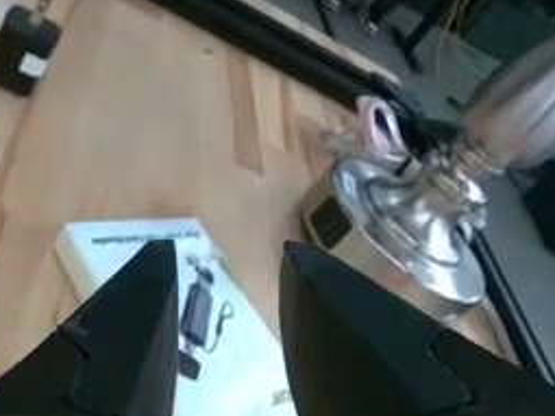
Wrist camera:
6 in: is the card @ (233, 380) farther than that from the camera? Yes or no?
Yes.
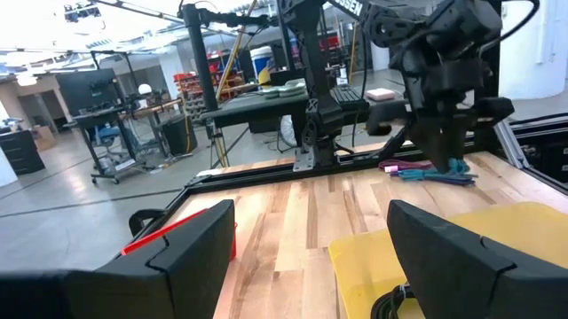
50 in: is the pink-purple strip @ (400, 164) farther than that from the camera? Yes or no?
No.
